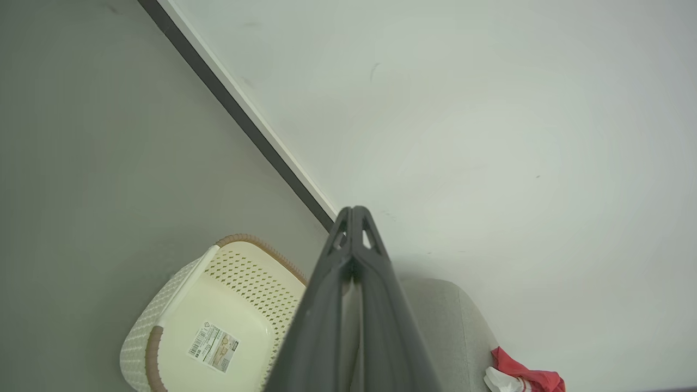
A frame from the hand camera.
Compute the depth difference, the spot at pixel (504, 297) minus the spot at pixel (400, 137). Measure in centimetres. 27.7 centimeters
How much distance separates the camera from the basket seen at (218, 321) (centimetres)? 47.1 centimeters
So how far is the barcode sticker seen at (213, 345) from the basket seen at (218, 321) (centimetres)? 3.9 centimeters
what is distance of the spot at pixel (408, 79) to the camera
Measure in centimetres. 51.5 centimeters
Can you tell me which is farther away, the spot at pixel (509, 46) or the spot at pixel (292, 191)? The spot at pixel (292, 191)
Less than 90 centimeters between the lens and the barcode sticker seen at (213, 345)? (Y/N) Y
If I'm looking through this camera, how far away is the spot at pixel (589, 66) (centimetres)? 43.7 centimeters
